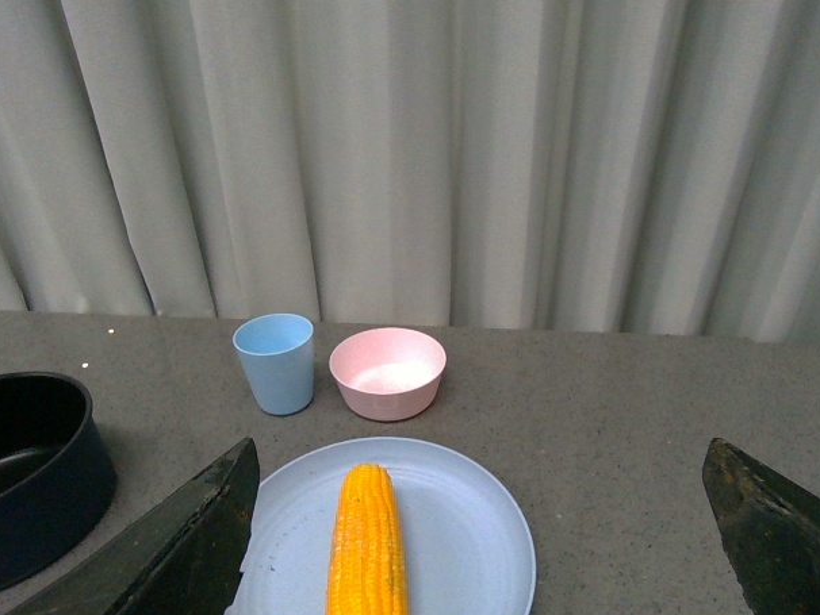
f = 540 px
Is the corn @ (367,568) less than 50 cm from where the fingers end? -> Yes
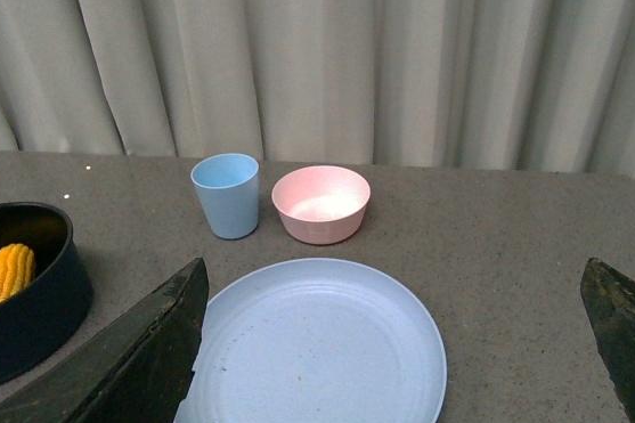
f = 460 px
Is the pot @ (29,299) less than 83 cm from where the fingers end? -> Yes
